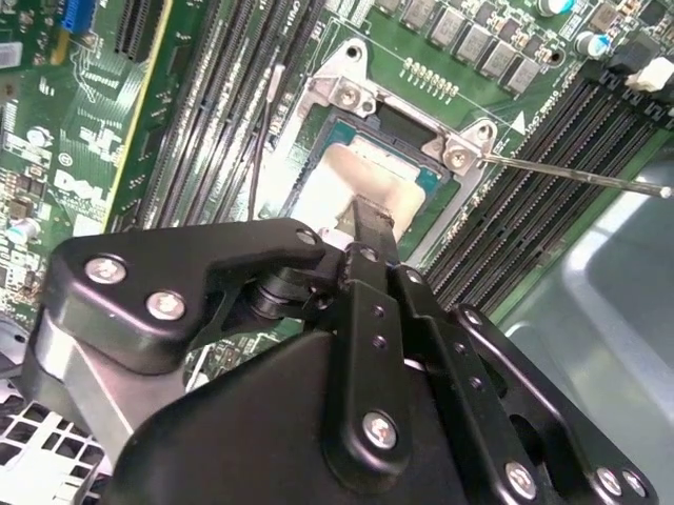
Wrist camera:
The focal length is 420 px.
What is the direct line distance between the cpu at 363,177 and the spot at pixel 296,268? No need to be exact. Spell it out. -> six centimetres
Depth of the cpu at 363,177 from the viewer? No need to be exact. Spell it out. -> sixteen centimetres
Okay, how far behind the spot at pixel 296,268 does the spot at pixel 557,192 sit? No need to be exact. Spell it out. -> five centimetres
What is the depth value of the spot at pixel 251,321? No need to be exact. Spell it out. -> eleven centimetres
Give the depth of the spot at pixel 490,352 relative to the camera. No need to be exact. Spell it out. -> eleven centimetres
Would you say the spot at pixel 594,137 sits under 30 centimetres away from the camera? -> yep
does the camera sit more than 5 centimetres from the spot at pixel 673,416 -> yep
